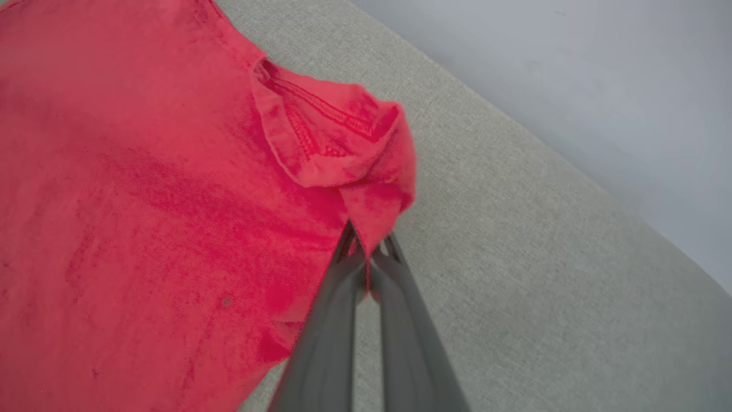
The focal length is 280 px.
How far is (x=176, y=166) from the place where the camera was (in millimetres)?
175

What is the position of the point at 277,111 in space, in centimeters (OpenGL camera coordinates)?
(-5.9, 6.2, -18.9)

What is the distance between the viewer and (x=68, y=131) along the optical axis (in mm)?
172

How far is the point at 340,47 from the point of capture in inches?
8.48

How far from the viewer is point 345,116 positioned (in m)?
0.182

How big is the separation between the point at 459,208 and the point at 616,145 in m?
0.314

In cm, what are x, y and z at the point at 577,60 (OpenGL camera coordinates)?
(23.7, 15.7, -29.9)

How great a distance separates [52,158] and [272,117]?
0.143 meters

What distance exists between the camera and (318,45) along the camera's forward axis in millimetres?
213

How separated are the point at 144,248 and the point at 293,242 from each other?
9.1 cm

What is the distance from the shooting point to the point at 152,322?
0.529 ft

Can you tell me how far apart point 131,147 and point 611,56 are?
1.419 ft

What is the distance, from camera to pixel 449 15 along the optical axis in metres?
0.348

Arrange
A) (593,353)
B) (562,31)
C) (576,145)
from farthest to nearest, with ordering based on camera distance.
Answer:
(576,145) → (562,31) → (593,353)

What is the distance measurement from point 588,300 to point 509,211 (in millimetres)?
88

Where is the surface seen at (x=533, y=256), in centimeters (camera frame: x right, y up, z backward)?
(12.2, -3.9, -19.9)

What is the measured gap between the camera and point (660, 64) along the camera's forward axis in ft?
0.826

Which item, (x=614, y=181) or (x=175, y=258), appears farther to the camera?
(x=614, y=181)

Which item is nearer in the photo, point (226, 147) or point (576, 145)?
point (226, 147)

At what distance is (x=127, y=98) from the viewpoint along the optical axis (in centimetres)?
18.0

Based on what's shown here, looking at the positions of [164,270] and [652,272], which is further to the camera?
[652,272]

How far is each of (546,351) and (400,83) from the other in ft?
0.720

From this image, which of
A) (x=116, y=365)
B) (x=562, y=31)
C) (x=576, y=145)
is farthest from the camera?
(x=576, y=145)
